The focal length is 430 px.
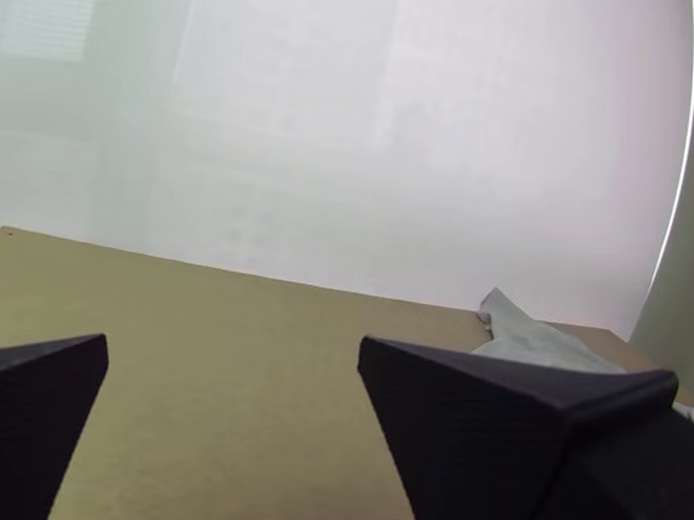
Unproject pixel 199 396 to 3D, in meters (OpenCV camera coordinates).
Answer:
(-0.107, 0.105, 0.299)

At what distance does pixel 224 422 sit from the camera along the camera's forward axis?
0.923 feet

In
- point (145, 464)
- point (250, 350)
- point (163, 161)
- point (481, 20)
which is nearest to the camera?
point (145, 464)

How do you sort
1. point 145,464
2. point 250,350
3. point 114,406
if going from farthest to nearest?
point 250,350, point 114,406, point 145,464

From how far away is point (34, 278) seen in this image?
0.35 m

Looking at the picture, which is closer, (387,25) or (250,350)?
(250,350)

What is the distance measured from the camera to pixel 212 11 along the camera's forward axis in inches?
17.70

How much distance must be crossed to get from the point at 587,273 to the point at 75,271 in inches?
37.62

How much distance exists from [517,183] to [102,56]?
66.3 centimetres

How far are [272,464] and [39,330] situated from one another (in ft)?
0.72

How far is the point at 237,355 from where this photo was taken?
37.1 cm

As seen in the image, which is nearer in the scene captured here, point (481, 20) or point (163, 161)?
point (163, 161)

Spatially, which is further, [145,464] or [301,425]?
[301,425]

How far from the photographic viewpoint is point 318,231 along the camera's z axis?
0.59 metres

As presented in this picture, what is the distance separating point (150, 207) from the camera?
502 millimetres

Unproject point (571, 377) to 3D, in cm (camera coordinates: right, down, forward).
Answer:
(4.0, 2.0, 6.4)

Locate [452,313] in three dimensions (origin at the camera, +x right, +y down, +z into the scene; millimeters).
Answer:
(173, 85, 677)

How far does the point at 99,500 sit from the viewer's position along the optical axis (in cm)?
17.7

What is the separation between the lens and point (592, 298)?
2.921 feet

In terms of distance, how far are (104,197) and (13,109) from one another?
17.5 centimetres

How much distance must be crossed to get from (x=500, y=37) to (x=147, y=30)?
53.9cm

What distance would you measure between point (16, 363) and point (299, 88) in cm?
52.6

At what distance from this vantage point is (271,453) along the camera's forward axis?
26.8 cm
